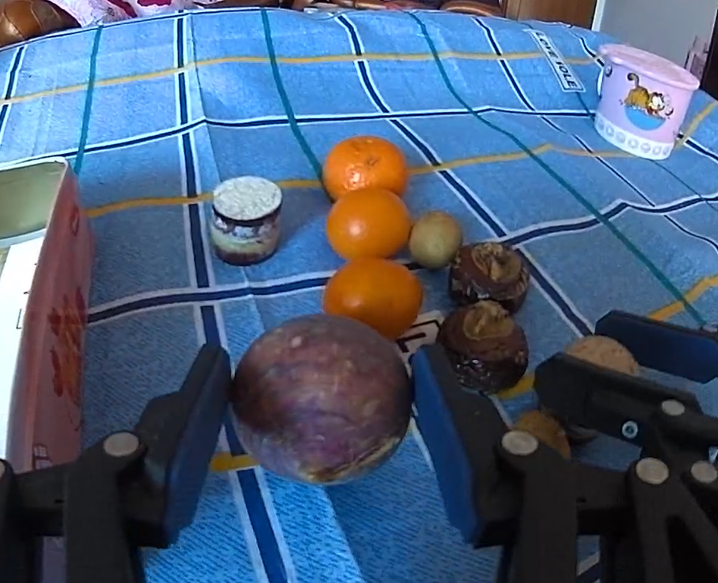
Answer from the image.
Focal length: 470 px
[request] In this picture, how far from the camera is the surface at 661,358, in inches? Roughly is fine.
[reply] Estimated at 6 inches.
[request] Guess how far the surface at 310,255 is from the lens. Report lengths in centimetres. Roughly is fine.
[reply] It's 22 centimetres away.
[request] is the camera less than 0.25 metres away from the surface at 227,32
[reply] No.
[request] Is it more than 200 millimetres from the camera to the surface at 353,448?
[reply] No.
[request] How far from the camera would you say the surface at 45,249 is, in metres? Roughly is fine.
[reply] The camera is 0.14 metres from the surface at 45,249.
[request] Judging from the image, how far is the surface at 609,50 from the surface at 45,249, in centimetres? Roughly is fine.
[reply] Just about 45 centimetres.
